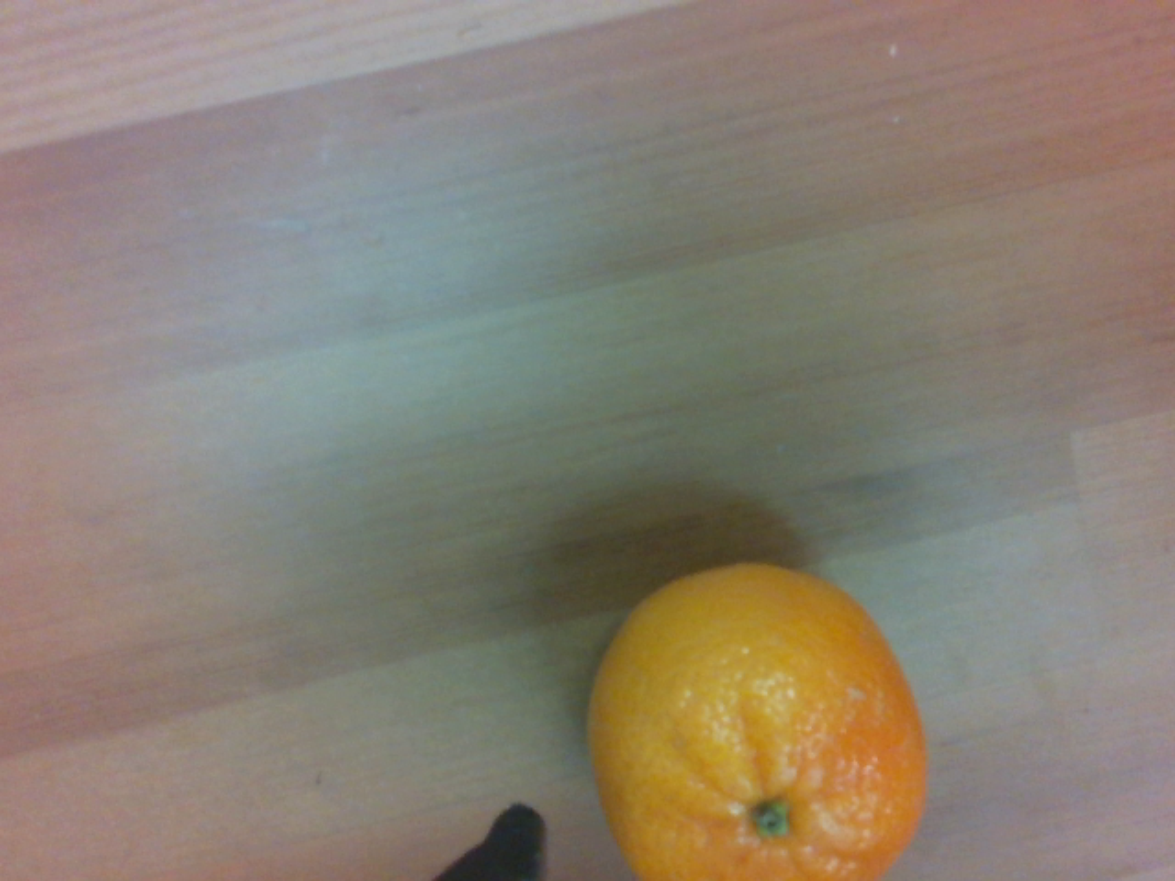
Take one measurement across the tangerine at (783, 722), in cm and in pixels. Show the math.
True size ≈ 4.9 cm
Endpoints: (590, 722), (922, 722)
Apparent size = 922 - 590 = 332 px
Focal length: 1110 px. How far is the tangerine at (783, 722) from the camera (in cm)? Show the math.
Depth = focal length × true size / apparent size = 1110 × 4.9 / 332 = 16.4 cm
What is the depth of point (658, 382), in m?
0.19
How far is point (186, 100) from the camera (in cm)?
18.1
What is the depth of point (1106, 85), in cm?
18.9
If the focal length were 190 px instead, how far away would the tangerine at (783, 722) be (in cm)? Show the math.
Depth = focal length × true size / apparent size = 190 × 4.9 / 332 = 2.8 cm
